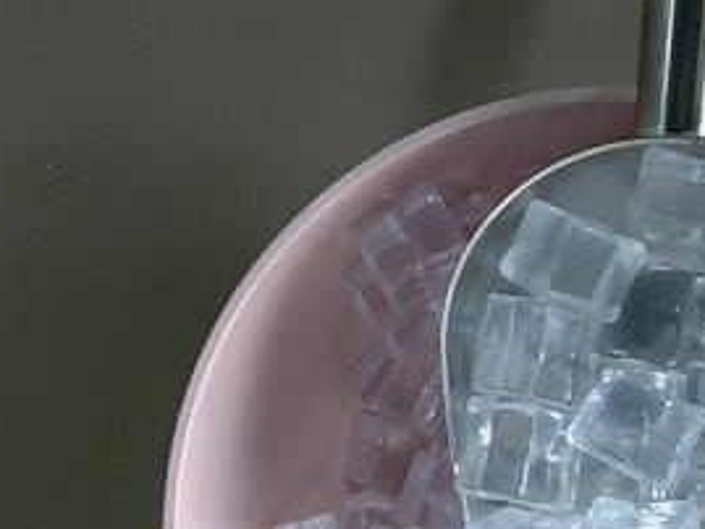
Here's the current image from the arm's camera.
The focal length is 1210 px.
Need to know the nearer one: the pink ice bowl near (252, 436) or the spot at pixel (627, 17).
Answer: The pink ice bowl near (252, 436)
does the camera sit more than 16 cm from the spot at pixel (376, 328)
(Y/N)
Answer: Y
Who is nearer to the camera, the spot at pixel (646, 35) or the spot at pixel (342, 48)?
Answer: The spot at pixel (646, 35)
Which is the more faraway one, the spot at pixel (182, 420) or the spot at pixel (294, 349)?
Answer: The spot at pixel (294, 349)
